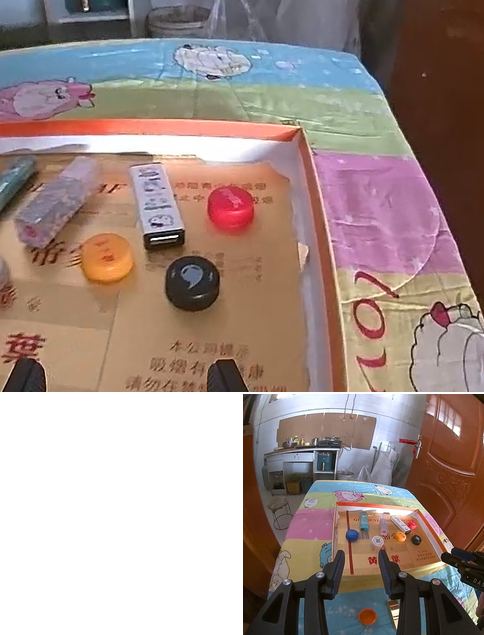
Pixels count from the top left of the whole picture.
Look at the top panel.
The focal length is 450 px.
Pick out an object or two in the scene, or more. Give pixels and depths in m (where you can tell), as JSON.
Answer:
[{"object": "white lighter", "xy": [159, 206], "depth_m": 0.274}, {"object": "orange-rimmed cardboard tray", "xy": [314, 208], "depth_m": 0.273}, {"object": "clear glitter lighter", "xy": [59, 202]}]

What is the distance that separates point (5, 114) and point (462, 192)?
68.9 cm

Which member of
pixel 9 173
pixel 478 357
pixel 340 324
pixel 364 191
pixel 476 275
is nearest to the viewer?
pixel 340 324

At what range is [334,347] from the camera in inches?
7.81

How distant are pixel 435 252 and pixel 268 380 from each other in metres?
0.16

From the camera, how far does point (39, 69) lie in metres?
0.49

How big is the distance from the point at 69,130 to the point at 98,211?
0.08 metres

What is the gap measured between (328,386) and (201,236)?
0.12 meters

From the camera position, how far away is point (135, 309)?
22.8 cm

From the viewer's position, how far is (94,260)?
235 millimetres

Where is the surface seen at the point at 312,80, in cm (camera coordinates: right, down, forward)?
(8.2, -12.8, 48.6)

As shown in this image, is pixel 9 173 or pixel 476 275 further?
pixel 476 275

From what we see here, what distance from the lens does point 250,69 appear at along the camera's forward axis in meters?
0.49

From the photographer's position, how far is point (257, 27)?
4.168 feet

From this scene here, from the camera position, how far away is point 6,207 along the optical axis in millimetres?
281

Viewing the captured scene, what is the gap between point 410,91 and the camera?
92.0cm

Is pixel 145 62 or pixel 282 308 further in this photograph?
pixel 145 62

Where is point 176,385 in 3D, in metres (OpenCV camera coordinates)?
(-0.029, 0.090, 0.198)
